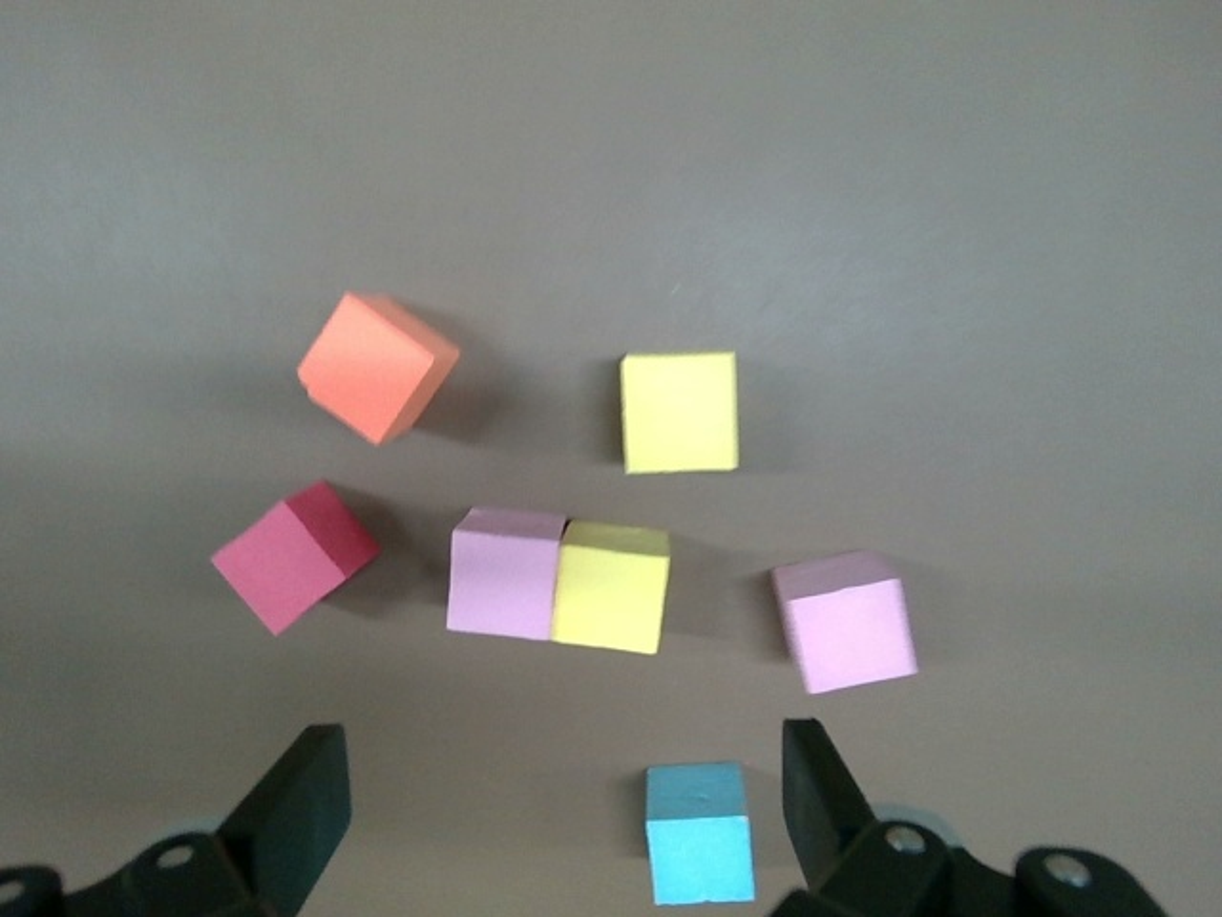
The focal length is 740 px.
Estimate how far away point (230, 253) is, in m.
0.451
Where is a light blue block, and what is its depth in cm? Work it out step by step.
Pixel: (697, 831)
Edge pixels: (646, 836), (751, 832)
Apparent size = √((751 - 646)² + (836 - 832)²) = 105 px
Actual size ≈ 6.3 cm
Distance = focal length × actual size / apparent size = 740 × 6.3 / 105 = 44.4 cm
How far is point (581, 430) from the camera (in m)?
0.461
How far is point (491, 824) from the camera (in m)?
0.510
